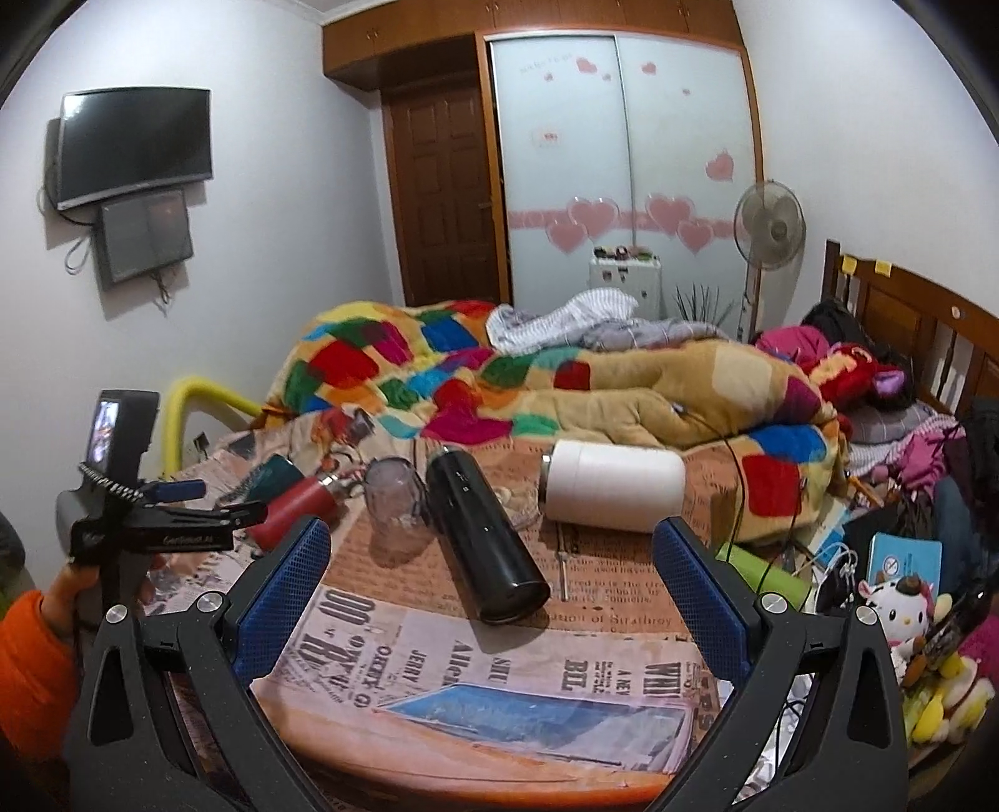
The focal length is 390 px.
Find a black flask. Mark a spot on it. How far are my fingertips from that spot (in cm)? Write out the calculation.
Where the fingertips would meet: at (490, 520), depth: about 12.9 cm
Black flask: at (504, 579), depth: about 28.0 cm
Ahead = object depth - fingertip depth = 28.0 - 12.9 = 15.1 cm
Right of the fingertips: about 1.3 cm
Down from the fingertips: about 9.2 cm
Straight-line distance = sqrt(ahead^2 + right^2 + down^2) = sqrt(15.1^2 + 1.3^2 + 9.2^2) = 17.7 cm
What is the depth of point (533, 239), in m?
2.020
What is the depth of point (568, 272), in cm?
206.5
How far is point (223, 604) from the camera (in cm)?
6.7
